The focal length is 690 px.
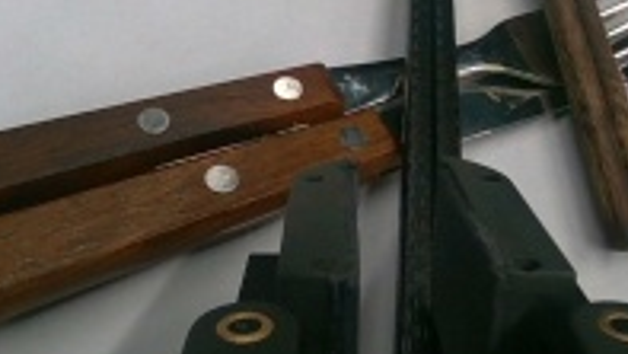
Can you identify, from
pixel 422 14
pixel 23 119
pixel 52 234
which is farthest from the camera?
pixel 422 14

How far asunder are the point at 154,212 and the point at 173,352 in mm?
24

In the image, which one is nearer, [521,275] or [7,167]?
[521,275]

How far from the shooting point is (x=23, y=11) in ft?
0.49

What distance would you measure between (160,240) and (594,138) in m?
0.09

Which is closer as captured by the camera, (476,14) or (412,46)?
(412,46)

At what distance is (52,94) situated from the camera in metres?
0.14

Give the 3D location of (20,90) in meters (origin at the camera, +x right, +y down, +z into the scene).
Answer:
(-0.058, -0.017, 0.139)

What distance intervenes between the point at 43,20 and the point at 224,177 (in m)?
0.06

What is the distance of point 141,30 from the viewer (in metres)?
0.15

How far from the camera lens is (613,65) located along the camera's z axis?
0.16 meters

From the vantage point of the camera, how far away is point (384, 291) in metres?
0.12

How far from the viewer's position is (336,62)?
0.16 meters

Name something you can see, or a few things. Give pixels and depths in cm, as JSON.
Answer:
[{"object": "black chopsticks", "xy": [431, 30], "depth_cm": 15.6}, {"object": "fork", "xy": [508, 49], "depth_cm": 16.1}]

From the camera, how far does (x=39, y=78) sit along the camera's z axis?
0.14m

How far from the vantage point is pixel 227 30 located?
0.16 meters

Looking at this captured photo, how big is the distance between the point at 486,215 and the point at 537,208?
66 millimetres

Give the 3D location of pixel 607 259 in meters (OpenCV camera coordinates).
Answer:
(0.061, 0.017, 0.142)
